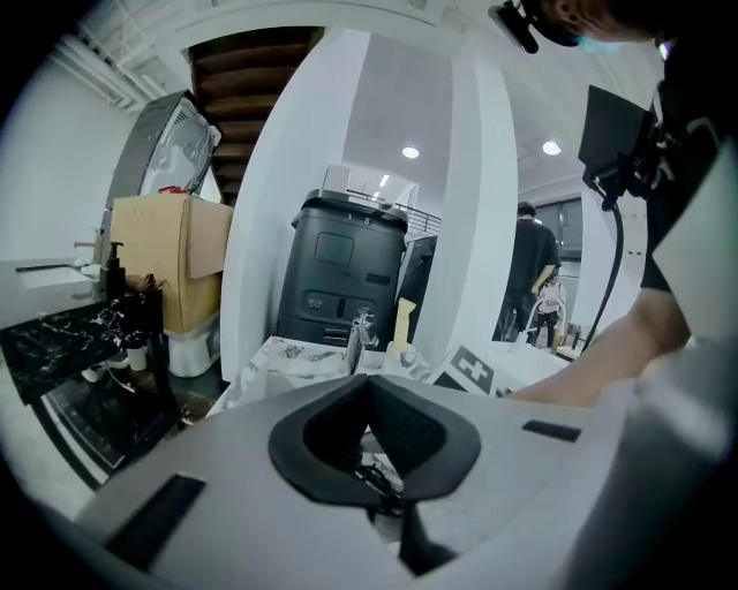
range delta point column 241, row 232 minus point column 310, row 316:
-17.7 cm
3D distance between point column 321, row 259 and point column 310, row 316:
25.3 cm
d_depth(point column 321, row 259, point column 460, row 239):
16.1 cm
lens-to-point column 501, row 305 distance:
56.0 cm
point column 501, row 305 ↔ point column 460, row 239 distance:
29.5 cm
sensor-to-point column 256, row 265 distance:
69.2 cm
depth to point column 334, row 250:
72.9 cm
